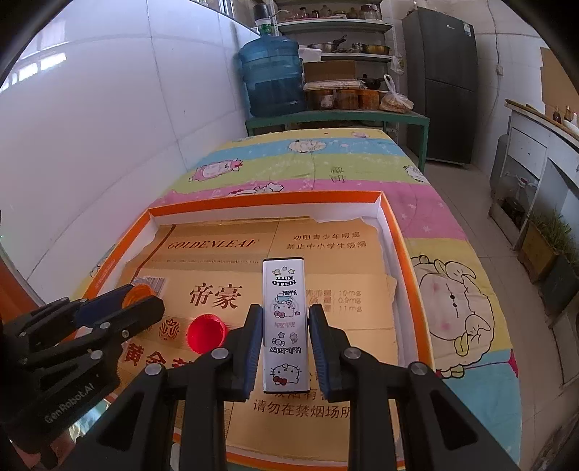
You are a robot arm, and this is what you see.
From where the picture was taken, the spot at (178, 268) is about 20.6cm away.
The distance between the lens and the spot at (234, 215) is 25.4cm.
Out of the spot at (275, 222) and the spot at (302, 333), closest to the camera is the spot at (302, 333).
